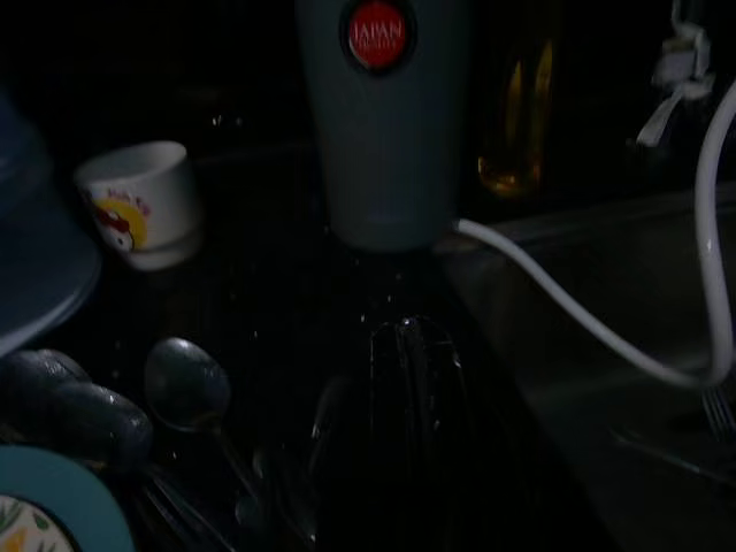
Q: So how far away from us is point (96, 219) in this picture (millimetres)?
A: about 361mm
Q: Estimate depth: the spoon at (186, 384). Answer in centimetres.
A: about 27cm
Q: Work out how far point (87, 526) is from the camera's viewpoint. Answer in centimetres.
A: about 19cm
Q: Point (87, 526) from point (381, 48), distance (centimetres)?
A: about 29cm
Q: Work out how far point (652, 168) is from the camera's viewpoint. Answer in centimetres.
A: about 48cm
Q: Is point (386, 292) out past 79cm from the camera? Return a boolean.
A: false
